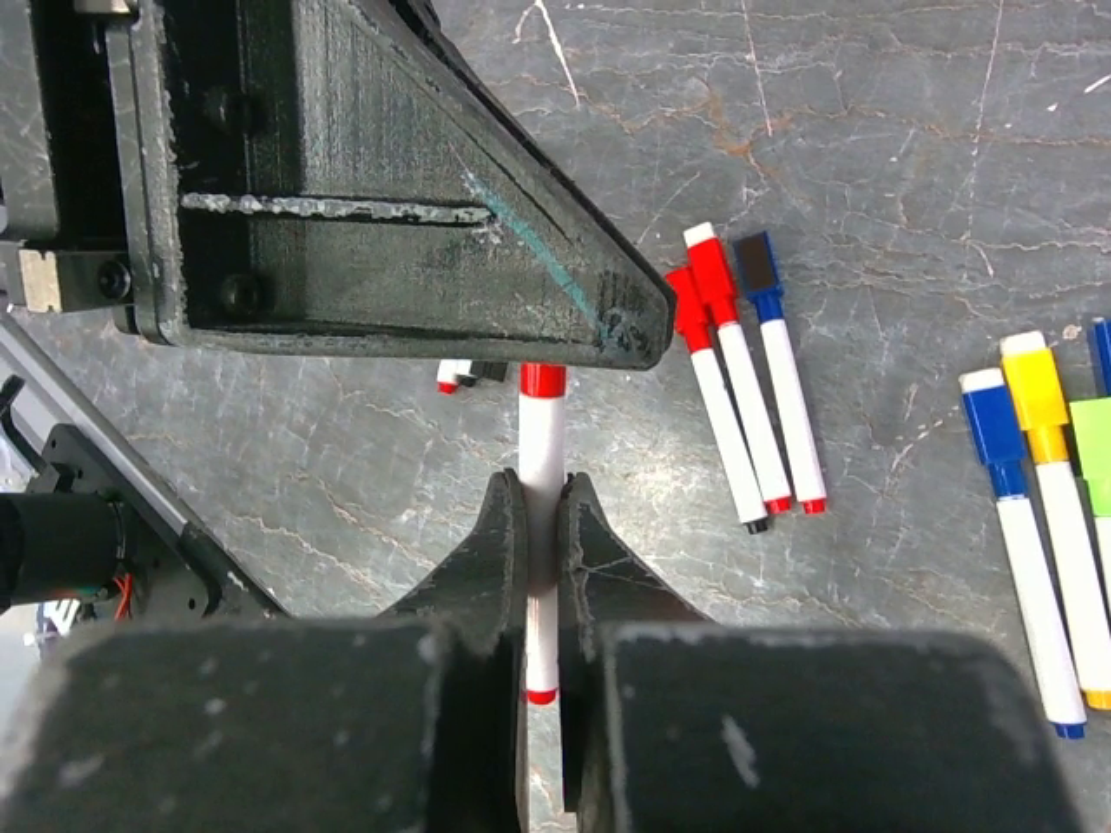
Need the yellow pen cap at pixel (x=1028, y=360)'s length. (Unit: centimetres) -> The estimate for the length of the yellow pen cap at pixel (x=1028, y=360) is 4.0 cm.
how long the small blue pen cap at pixel (x=990, y=408) is? (Unit: centimetres) -> The estimated length of the small blue pen cap at pixel (x=990, y=408) is 4.0 cm.
Looking at this photo, what's the depth of the small blue pen cap at pixel (x=990, y=408)? (Unit: centimetres) -> From where the picture was taken, the small blue pen cap at pixel (x=990, y=408) is about 21.2 cm away.
Who is nearer to the camera, the yellow pen cap at pixel (x=1028, y=360) or the red cap at pixel (x=691, y=325)? -> Between the yellow pen cap at pixel (x=1028, y=360) and the red cap at pixel (x=691, y=325), the one that comes first in depth is the yellow pen cap.
